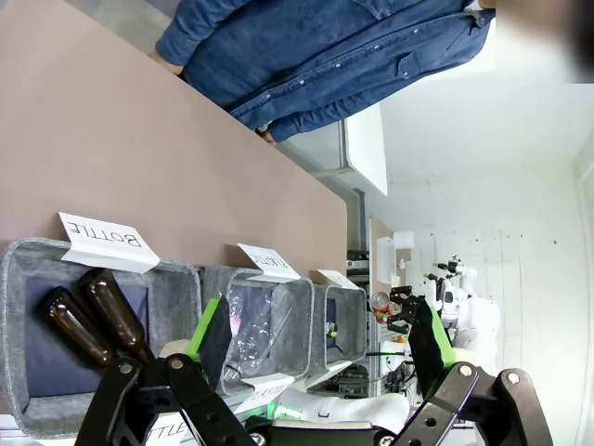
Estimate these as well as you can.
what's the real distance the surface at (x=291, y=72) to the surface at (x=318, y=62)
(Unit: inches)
About 2.8 inches

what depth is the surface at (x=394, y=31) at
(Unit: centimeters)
About 53.2 centimeters

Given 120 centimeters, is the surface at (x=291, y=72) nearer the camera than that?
Yep

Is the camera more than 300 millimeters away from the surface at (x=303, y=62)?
Yep

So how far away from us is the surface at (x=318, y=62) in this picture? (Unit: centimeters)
About 61.4 centimeters

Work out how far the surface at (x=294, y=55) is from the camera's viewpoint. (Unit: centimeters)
About 61.1 centimeters

